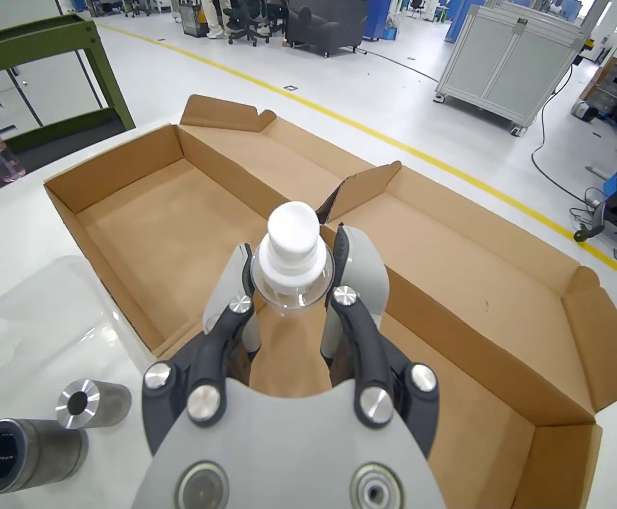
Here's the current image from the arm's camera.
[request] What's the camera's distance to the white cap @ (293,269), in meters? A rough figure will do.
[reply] 0.09 m
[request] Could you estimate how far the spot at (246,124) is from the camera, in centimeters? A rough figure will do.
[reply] 49 cm
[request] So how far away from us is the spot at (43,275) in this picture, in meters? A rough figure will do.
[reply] 0.19 m
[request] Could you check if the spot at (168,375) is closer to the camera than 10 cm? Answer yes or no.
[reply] yes
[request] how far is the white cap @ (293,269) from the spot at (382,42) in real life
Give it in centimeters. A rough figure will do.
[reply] 565 cm
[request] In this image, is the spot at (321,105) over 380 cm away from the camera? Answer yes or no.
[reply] no
